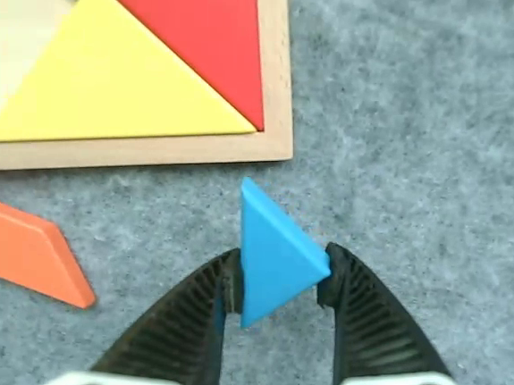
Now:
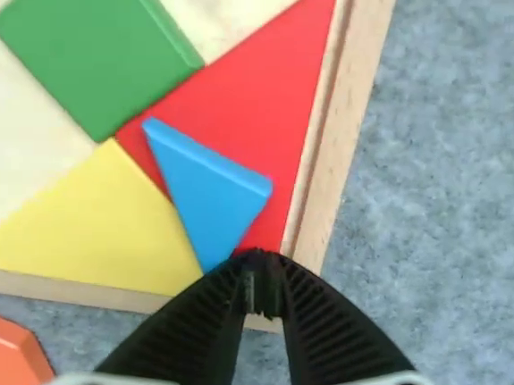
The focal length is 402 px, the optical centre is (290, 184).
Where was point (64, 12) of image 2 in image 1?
out of view
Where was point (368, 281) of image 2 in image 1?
[344, 94]
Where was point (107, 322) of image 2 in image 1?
[120, 199]
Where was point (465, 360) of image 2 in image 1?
[471, 168]
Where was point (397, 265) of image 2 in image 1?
[365, 68]
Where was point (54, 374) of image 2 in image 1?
[81, 274]
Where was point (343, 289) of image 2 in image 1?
[324, 110]
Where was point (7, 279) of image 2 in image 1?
[25, 151]
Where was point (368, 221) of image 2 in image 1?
[325, 26]
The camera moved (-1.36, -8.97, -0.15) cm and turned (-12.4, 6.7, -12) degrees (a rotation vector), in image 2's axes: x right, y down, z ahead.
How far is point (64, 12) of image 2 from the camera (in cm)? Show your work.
In image 1: out of view, so can't triangulate
Estimated depth ≈ 9.0 cm
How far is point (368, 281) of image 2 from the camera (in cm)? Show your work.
In image 1: (344, 94)
Lens distortion: small
With the camera's turn undone = (344, 94) rotated by (12.4, -6.7, 12) degrees = (327, 8)
Disparity in y = 8 − 281 = -273 px
Pixels from centre = 8 − 184 = -176 px
Depth = (focal length × move down − pixels from centre × move ahead) ÷ disparity = (402 × (-8.97) − (-176) × (-0.15)) ÷ (-273) = (-3605.94 − 26.4) ÷ (-273) = -3632.34 ÷ (-273) = 13.3 cm
